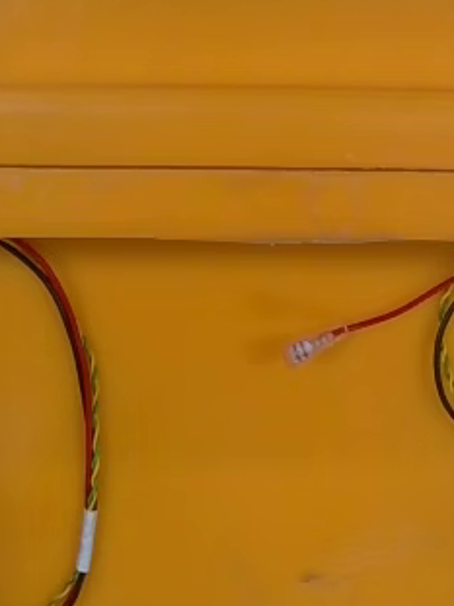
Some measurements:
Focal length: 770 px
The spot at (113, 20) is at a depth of 9.0 inches.
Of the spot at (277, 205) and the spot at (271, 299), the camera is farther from the spot at (271, 299).
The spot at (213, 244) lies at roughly 9.5 inches from the camera.
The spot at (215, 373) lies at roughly 9.9 inches from the camera.
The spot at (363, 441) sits 10.0 inches from the camera.
